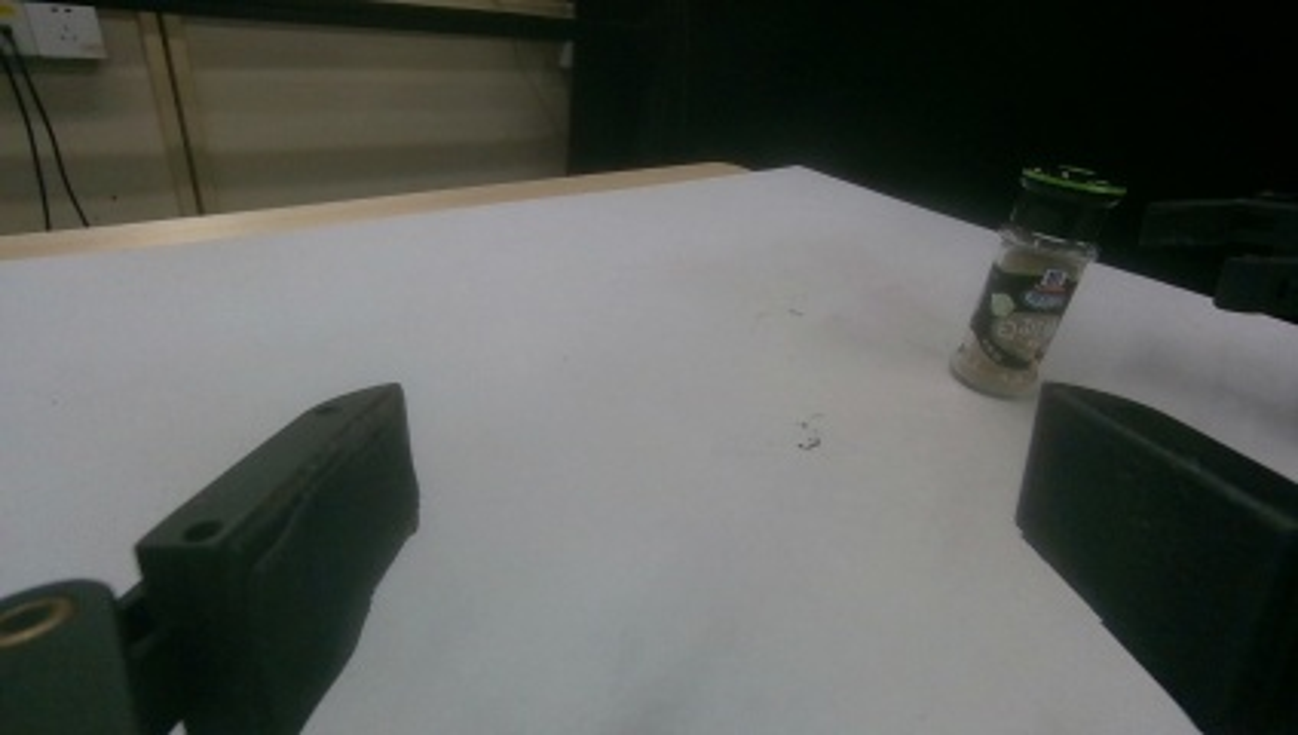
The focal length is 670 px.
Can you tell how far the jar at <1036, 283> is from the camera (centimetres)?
30.7 cm

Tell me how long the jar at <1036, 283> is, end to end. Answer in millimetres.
111 mm

